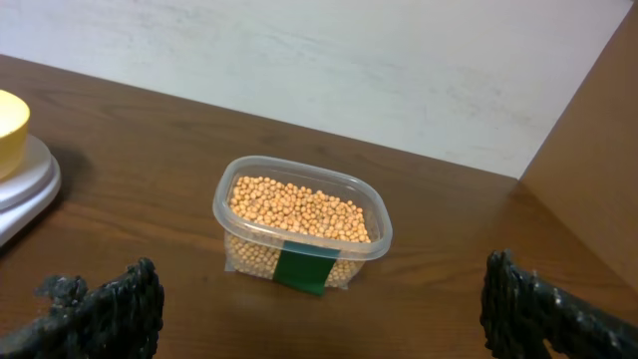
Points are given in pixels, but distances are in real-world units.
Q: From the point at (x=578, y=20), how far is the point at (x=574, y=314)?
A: My estimate is 71.7 centimeters.
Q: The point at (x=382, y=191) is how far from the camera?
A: Approximately 49.7 centimeters.
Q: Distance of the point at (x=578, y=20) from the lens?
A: The point at (x=578, y=20) sits about 56.4 centimeters away.
